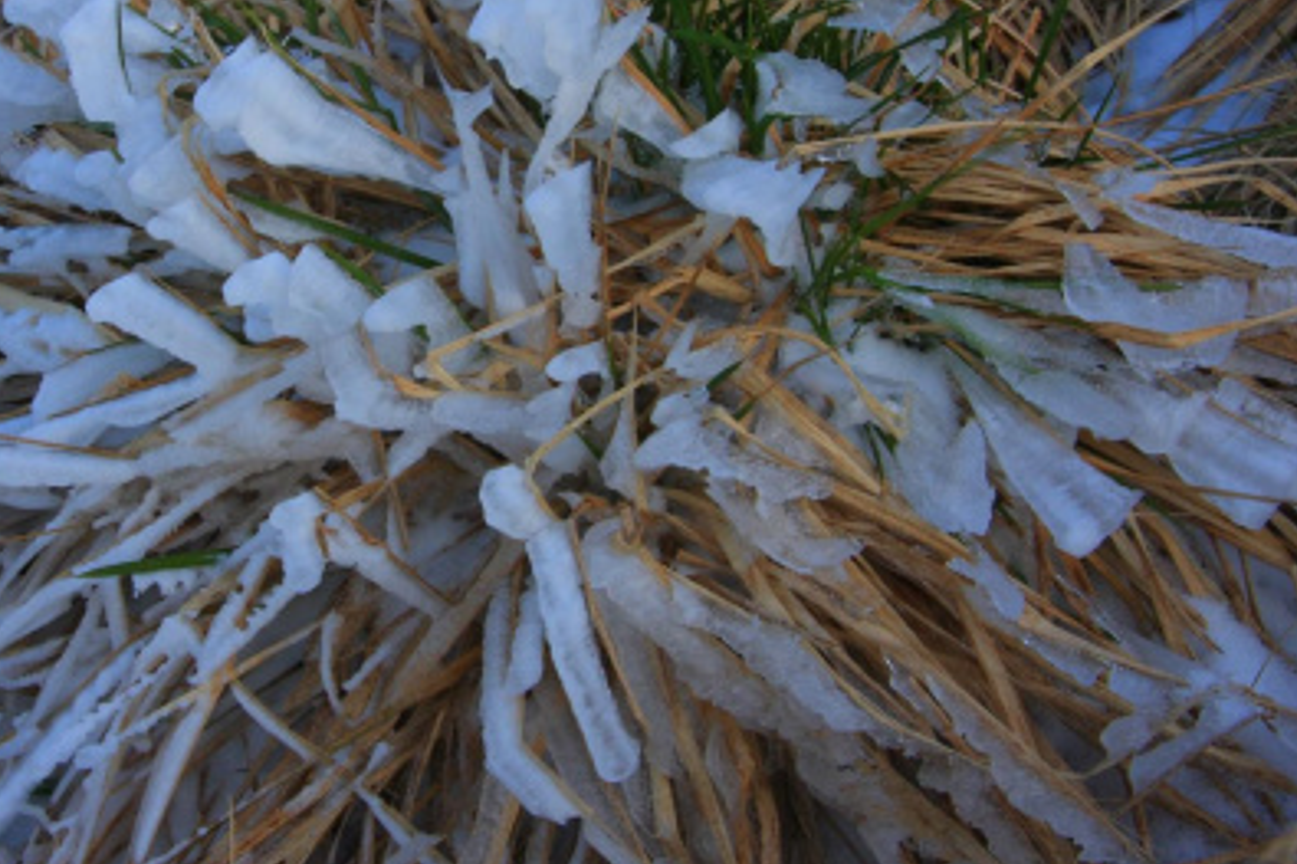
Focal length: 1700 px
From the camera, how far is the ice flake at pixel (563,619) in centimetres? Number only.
46.1
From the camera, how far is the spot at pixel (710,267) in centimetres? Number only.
51.7
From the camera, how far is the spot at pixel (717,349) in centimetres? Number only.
48.7
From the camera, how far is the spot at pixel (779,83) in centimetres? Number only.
50.4
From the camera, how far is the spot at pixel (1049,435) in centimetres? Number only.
48.6
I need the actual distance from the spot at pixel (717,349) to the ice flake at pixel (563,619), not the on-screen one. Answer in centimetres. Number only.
9.0
